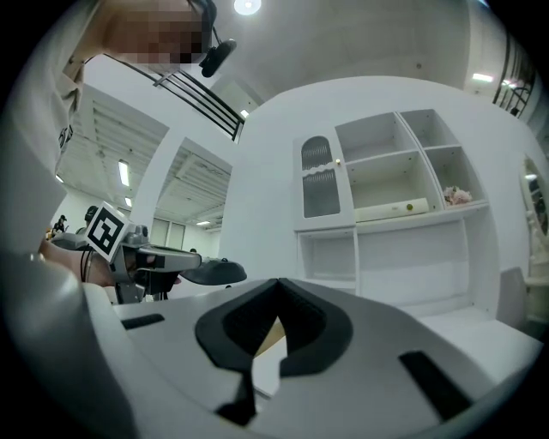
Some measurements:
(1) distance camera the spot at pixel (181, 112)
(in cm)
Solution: It's 111.9 cm away.
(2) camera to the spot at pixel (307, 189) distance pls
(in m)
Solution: Somewhere near 0.668 m.
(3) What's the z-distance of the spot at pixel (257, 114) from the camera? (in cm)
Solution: Maybe 191.7 cm.
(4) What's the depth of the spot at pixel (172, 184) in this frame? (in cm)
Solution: 239.0 cm, roughly.
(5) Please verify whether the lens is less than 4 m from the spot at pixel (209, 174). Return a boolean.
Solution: True
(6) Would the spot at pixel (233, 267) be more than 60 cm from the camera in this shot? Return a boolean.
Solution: True
